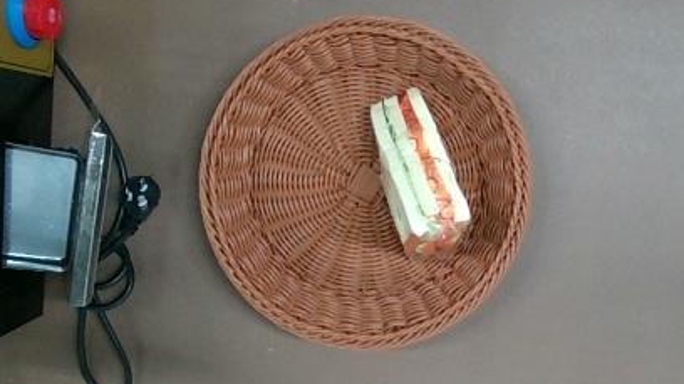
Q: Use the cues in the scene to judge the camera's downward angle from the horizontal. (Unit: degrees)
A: ~86°
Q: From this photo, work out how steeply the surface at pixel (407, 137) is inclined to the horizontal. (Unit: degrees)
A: ~43°
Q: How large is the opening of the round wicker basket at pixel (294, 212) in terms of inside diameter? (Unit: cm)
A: ~27.5 centimeters
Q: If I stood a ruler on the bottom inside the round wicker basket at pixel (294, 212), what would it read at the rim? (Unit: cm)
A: ~4.2 centimeters
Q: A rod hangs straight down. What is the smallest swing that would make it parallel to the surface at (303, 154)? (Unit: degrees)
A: ~84°
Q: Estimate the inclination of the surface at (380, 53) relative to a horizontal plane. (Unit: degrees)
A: ~41°
